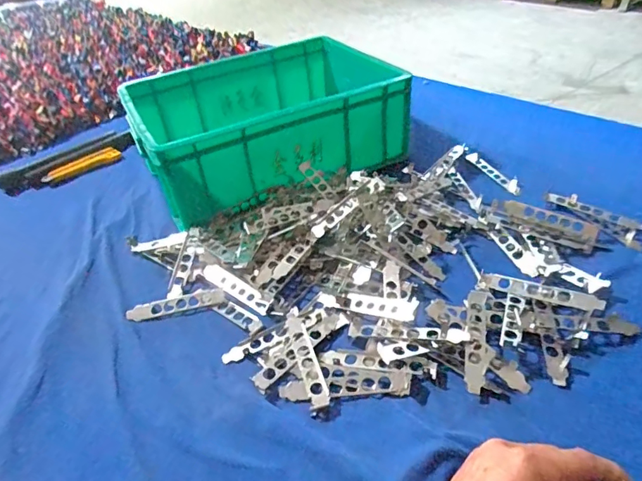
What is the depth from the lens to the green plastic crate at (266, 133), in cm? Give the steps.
Edges: (144, 161), (412, 76)
Physical size across the view ≈ 47.5 cm
Apparent size = √((412 - 144)² + (161 - 76)²) = 281 px
Focal length ≈ 470 px
Distance from the camera = focal length × physical size / apparent size = 470 × 47.5 / 281 = 79.4 cm
